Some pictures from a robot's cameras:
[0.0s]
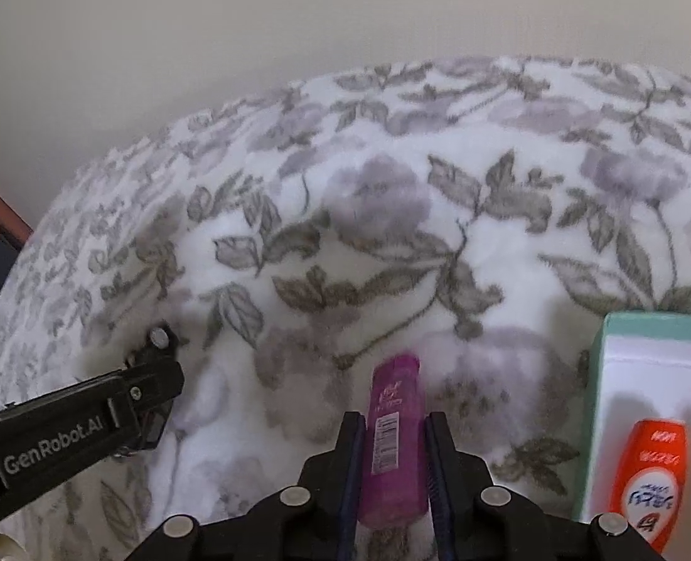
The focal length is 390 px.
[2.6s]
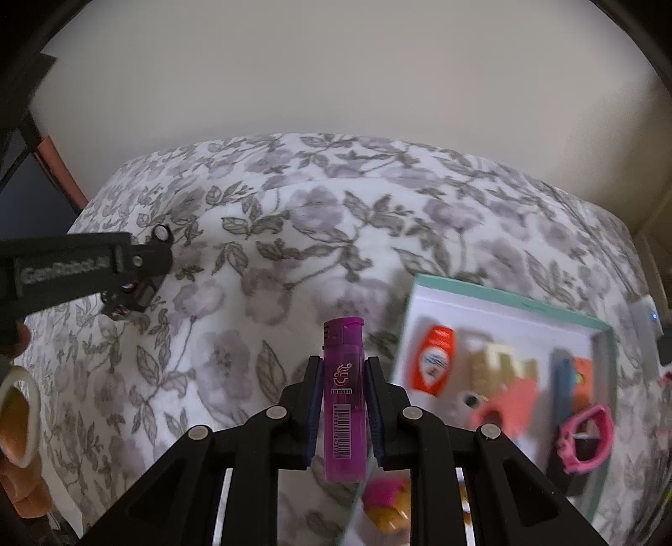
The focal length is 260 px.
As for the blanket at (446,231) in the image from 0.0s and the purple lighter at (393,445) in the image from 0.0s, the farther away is the blanket.
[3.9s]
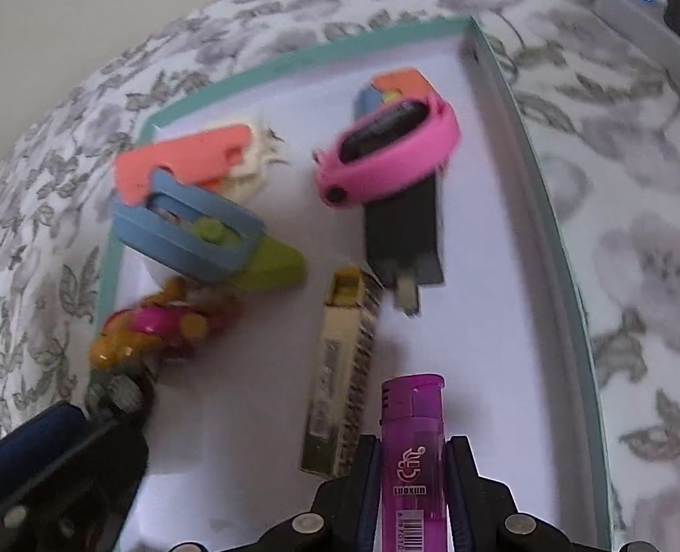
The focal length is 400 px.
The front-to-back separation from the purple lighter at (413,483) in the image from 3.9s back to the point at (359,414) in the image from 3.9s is 4.8 cm.
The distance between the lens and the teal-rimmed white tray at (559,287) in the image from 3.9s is 14.0 cm.
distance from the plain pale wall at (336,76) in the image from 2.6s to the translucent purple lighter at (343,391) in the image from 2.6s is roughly 41.6 cm
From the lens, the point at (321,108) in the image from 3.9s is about 23.9 cm away.
